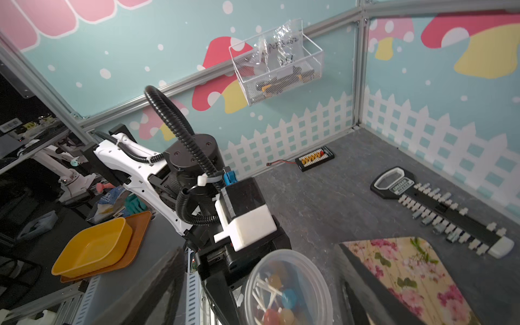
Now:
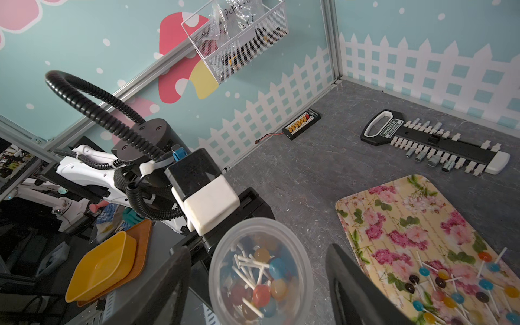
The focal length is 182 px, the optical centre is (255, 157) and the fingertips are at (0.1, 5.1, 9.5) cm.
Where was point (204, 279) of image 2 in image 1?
[223, 289]
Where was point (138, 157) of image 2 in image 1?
[189, 165]
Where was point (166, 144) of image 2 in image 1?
[212, 159]
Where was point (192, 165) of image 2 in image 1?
[244, 190]
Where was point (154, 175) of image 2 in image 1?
[205, 188]
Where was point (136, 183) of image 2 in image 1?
[188, 190]
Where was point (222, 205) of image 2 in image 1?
[263, 230]
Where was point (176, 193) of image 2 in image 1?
[221, 208]
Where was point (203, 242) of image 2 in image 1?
[225, 255]
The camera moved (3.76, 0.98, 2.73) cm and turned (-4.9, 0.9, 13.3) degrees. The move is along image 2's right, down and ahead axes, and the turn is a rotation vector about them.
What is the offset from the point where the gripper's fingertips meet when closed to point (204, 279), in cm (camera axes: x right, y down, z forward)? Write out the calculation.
Same point in image 1: (223, 289)
Lens distortion: small
With the camera's turn undone = (223, 289) rotated by (4.9, -0.9, -13.3) degrees = (250, 271)
Shift in x = 250 - 204 = 46 px
Pixels from centre = 250 - 255 = -5 px
Depth = (focal length · move right - pixels from centre · move ahead) / shift = (182 · 3.76 - (-5) · 2.73) / 46 = (684.32 - (-13.65)) / 46 = 697.97 / 46 = 15.2 cm
Right of the camera ≈ -4.3 cm
Down from the camera ≈ 9.5 cm
From the fingertips = (right, down, depth) - fingertips = (-4.3, 9.5, 15.2) - (0.1, 5.1, 9.5) = (-4.4, 4.4, 5.7) cm
Would the fingertips close on that exact spot? no
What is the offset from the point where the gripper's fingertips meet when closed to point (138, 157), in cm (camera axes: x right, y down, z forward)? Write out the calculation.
Same point in image 1: (189, 165)
Lens distortion: small
With the camera's turn undone = (189, 165) rotated by (4.9, -0.9, -13.3) degrees = (188, 165)
Shift in x = 188 - 138 = 50 px
Pixels from centre = 188 - 255 = -67 px
Depth = (focal length · move right - pixels from centre · move ahead) / shift = (182 · 3.76 - (-67) · 2.73) / 50 = (684.32 - (-182.91)) / 50 = 867.23 / 50 = 17.3 cm
Right of the camera = (x - centre x) · depth / focal length = (138 - 255) · 17.3 / 182 = -11.1 cm
Down from the camera = (y - centre y) · depth / focal length = (157 - 157) · 17.3 / 182 = 0.0 cm
From the fingertips = (right, down, depth) - fingertips = (-11.1, 0.0, 17.3) - (0.1, 5.1, 9.5) = (-11.2, -5.1, 7.8) cm
Would the fingertips close on that exact spot? no
